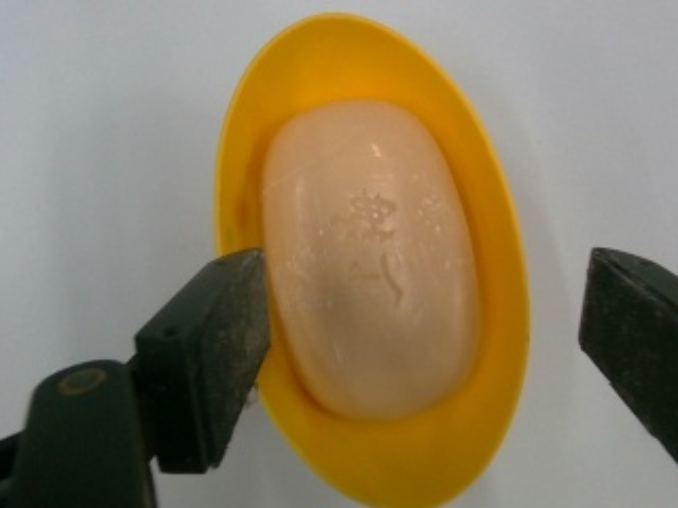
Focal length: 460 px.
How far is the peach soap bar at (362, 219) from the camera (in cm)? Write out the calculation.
Actual span: about 9.0 cm
Edge pixels: (343, 101), (397, 421)
Span in the image = sqrt((397 - 343)^2 + (421 - 101)^2) = 325 px
Depth = focal length * actual span / span in the image = 460 * 9.0 / 325 = 12.7 cm
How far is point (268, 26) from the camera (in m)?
0.182
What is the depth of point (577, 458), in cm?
16.5
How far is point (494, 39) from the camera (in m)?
0.188
